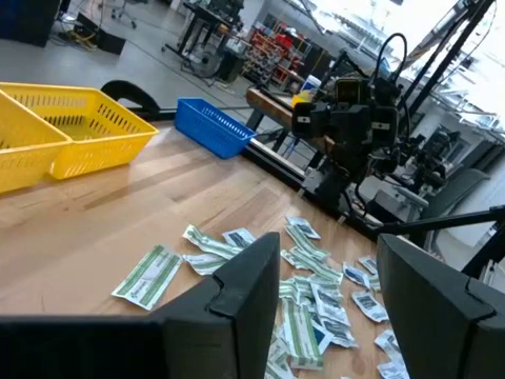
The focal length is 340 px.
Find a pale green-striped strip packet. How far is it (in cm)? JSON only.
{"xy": [144, 284], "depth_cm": 30.7}
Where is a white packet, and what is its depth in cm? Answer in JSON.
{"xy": [371, 306], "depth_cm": 49.7}
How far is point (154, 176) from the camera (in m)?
0.479
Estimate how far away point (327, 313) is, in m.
0.416
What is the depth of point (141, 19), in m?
4.587
